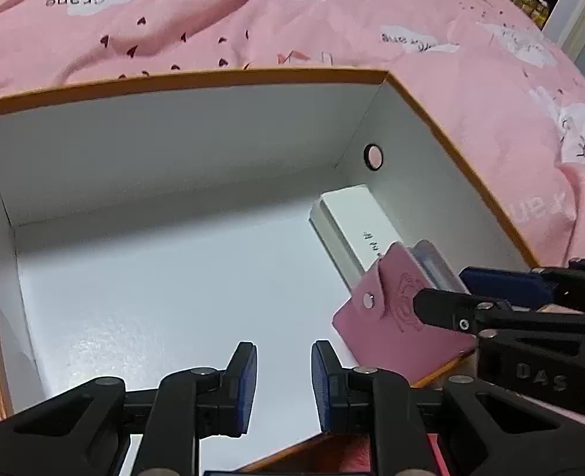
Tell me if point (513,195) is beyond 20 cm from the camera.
Yep.

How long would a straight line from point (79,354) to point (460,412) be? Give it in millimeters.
238 mm.

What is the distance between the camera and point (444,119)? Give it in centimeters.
38.8 cm.

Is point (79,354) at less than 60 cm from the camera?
Yep.

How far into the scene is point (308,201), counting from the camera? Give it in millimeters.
375 mm.

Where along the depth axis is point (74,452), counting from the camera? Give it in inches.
2.4 in.

